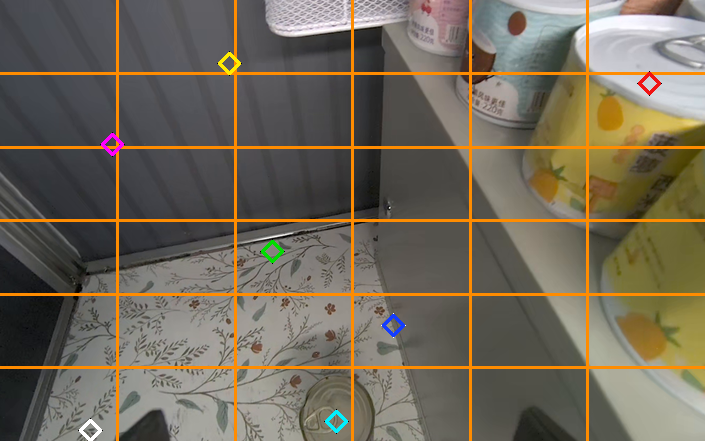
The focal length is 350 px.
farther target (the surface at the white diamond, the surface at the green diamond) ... the surface at the green diamond
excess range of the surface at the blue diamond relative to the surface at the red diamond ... 37.3 cm
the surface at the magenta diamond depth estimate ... 48.1 cm
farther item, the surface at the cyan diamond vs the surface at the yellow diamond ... the surface at the yellow diamond
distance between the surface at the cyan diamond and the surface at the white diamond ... 33.9 cm
